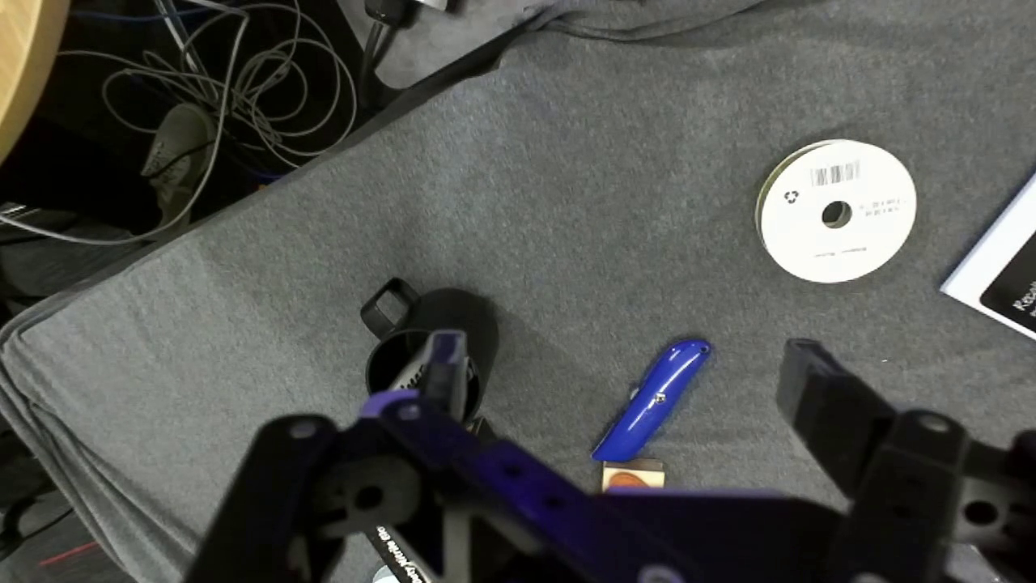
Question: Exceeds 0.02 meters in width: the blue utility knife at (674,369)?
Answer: Yes

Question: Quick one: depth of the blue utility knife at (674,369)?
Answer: 0.481 meters

